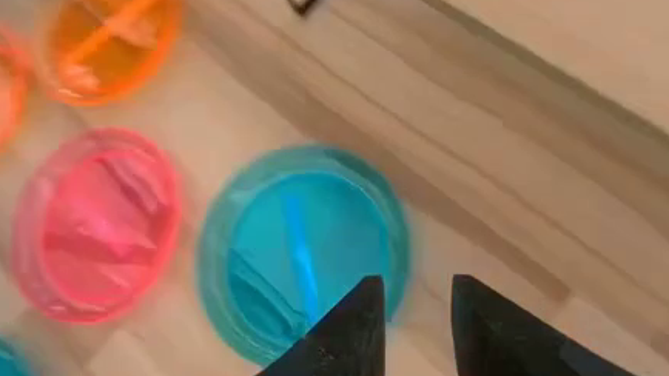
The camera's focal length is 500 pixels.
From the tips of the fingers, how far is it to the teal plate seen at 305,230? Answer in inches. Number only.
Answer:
10
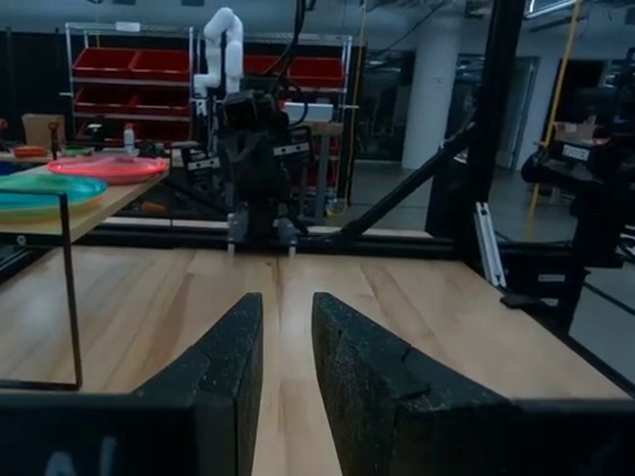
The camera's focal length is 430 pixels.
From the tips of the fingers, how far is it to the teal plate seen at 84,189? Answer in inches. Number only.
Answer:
15
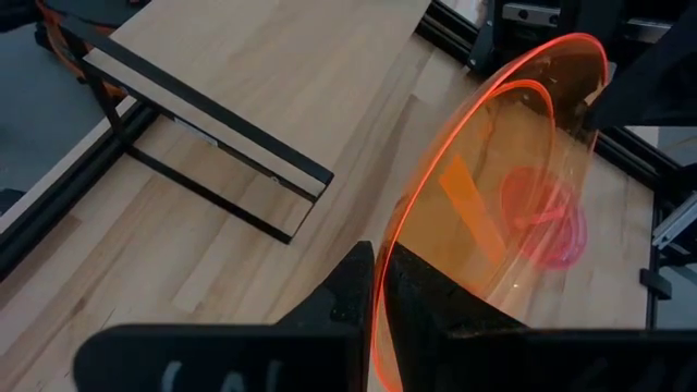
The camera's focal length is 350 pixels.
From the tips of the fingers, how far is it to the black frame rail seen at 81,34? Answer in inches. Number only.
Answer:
10
